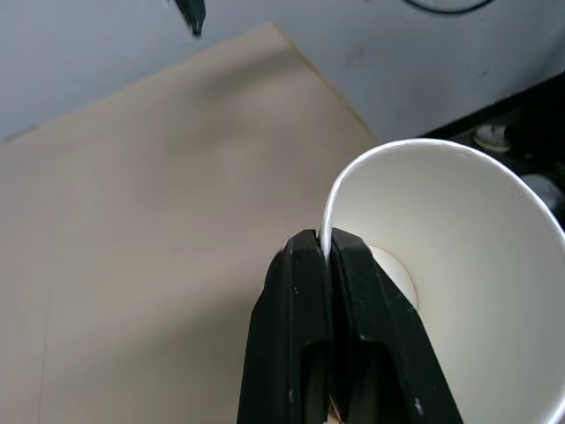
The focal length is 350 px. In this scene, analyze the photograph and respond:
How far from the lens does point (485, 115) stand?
107.8 centimetres

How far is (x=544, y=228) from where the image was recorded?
92mm

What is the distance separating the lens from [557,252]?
8.9cm

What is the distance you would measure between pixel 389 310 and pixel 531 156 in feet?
3.861

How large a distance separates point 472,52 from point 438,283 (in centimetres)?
98.1

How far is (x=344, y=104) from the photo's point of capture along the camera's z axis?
0.414 metres

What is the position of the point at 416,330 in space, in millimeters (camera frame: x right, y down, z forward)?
(23, 20, 60)

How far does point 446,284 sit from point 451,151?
6.0 cm

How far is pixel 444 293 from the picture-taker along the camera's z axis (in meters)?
0.134

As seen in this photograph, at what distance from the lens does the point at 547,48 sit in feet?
3.150

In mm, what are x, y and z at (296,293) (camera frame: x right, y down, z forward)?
(2, 15, 64)

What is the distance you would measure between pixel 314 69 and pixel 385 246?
38.3cm

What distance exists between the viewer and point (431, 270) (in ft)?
0.456

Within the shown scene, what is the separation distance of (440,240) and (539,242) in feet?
0.121

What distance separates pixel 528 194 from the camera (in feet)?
0.304

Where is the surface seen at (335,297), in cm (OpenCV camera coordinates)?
(1.1, 1.7, 7.0)

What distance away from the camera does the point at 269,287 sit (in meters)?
0.067
